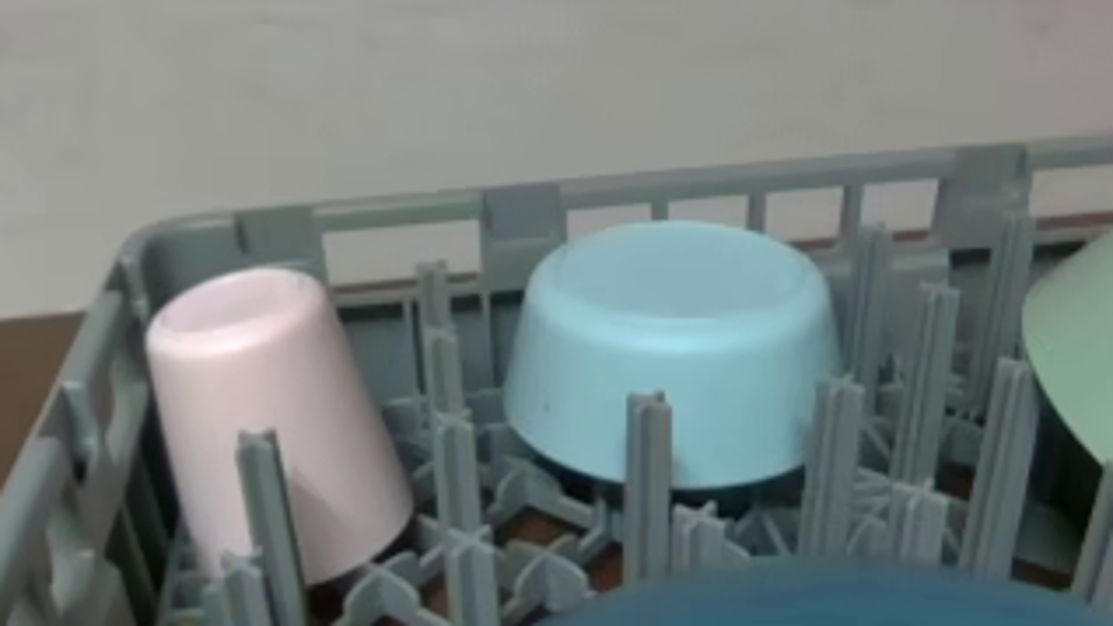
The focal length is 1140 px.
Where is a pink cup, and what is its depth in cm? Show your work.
Pixel: (250, 347)
Edge pixels: (227, 278), (321, 579)
Apparent size = sqrt((321 - 227)^2 + (579 - 278)^2) = 315 px
True size: about 9.8 cm
Depth = focal length * true size / apparent size = 1140 * 9.8 / 315 = 35.5 cm
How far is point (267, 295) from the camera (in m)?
0.347
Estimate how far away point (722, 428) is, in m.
0.341
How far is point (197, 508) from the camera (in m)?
0.353
